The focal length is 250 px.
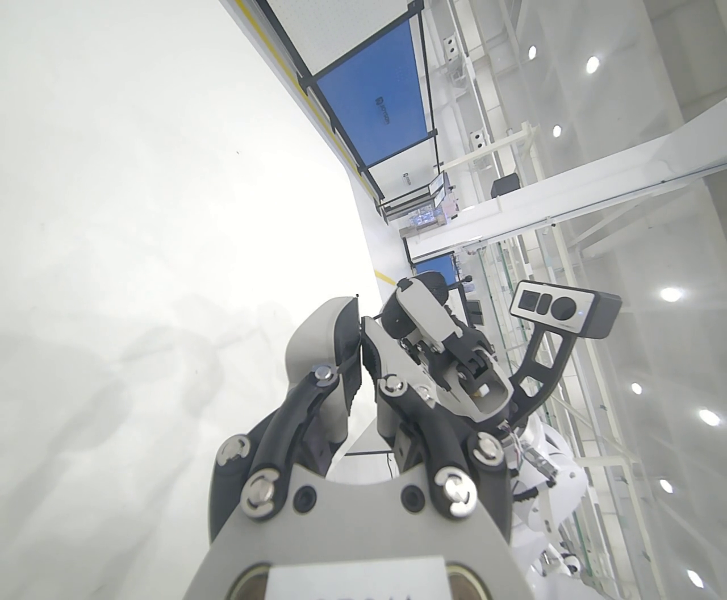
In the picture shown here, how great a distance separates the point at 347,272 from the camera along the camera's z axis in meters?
0.473

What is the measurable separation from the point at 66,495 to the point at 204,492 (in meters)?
0.068

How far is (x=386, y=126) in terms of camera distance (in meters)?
2.075

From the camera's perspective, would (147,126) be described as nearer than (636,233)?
Yes

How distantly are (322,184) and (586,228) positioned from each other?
436.3cm

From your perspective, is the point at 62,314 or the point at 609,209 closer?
the point at 62,314

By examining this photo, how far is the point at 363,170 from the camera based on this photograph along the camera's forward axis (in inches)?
97.52

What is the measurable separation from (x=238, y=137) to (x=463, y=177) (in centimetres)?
451.2

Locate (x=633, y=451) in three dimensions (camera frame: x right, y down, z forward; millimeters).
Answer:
(3668, 1923, 3349)

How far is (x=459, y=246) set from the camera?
3.291 meters

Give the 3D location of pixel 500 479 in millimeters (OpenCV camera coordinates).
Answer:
(37, 44, 65)

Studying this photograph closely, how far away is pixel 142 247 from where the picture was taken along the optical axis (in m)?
0.157

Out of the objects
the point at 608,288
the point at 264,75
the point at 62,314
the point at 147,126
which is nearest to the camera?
the point at 62,314

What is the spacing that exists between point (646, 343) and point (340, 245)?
4.336 m

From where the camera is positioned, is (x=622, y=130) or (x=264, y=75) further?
(x=622, y=130)

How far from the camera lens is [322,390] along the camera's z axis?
0.294ft

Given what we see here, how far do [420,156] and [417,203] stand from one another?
0.548 meters

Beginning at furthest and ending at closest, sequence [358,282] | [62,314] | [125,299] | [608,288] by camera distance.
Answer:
[608,288], [358,282], [125,299], [62,314]

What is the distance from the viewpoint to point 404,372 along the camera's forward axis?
96 millimetres

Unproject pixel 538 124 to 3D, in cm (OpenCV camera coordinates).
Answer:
(259.8, -260.8, 362.4)

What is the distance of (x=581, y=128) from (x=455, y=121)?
164.7cm

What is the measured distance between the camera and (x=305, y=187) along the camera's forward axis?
40.0 centimetres

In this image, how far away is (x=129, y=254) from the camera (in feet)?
0.493
